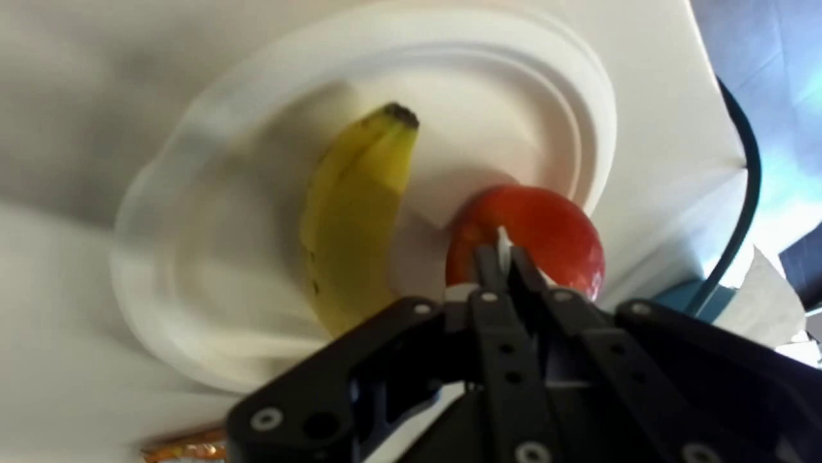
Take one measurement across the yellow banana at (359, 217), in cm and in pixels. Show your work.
Physical span: about 3.2 cm
Endpoints: (304, 210), (394, 223)
Span in the image = sqrt((394 - 304)^2 + (223 - 210)^2) = 91 px
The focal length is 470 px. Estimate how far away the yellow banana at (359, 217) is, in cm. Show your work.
Depth = focal length * physical span / span in the image = 470 * 3.2 / 91 = 16.5 cm
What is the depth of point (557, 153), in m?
0.222
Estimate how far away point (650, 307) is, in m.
0.119
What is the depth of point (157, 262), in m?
0.174
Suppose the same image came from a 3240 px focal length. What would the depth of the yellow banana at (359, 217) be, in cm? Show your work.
Depth = focal length * physical span / span in the image = 3240 * 3.2 / 91 = 113.9 cm
